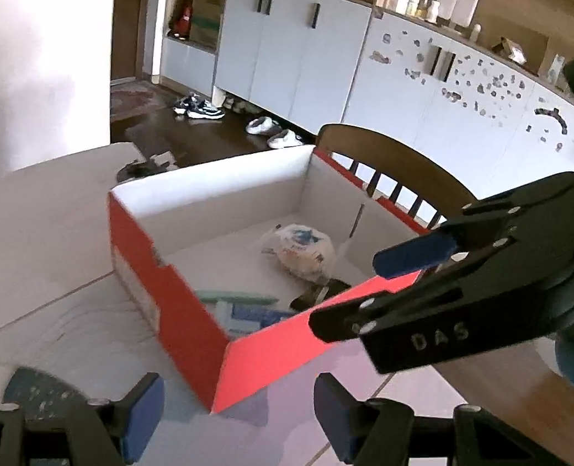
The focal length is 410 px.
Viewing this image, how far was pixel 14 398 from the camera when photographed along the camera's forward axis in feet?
0.94

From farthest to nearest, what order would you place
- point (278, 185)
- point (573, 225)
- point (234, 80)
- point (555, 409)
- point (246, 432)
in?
point (234, 80) → point (555, 409) → point (278, 185) → point (246, 432) → point (573, 225)

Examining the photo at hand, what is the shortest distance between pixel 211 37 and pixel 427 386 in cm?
264.1

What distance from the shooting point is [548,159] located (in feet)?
4.94

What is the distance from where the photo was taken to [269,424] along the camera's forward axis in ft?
1.11

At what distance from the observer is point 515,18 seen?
1.59m

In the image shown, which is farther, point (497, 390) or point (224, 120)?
point (224, 120)

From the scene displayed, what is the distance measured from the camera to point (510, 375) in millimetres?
1509

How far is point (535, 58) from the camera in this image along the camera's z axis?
1.60 m

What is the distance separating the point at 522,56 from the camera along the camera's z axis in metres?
1.55

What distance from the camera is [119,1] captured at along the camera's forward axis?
2505 millimetres

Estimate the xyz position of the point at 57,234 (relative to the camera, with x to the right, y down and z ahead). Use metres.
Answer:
(-0.283, -0.005, 0.459)

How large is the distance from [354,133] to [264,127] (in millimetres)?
1704

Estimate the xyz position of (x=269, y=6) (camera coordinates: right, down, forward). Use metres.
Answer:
(-0.066, -1.310, 2.128)

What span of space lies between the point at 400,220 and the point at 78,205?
414 millimetres

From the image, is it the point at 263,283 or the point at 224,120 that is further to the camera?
the point at 224,120

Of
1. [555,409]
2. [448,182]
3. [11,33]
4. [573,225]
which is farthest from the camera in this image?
[555,409]

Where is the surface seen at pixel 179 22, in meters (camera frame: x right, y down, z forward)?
(-0.716, -1.530, 2.621)

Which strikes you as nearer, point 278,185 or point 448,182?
point 278,185

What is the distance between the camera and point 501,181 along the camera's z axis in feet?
5.54

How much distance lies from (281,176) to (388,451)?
0.48 m

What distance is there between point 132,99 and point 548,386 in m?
3.01

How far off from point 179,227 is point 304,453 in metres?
0.28
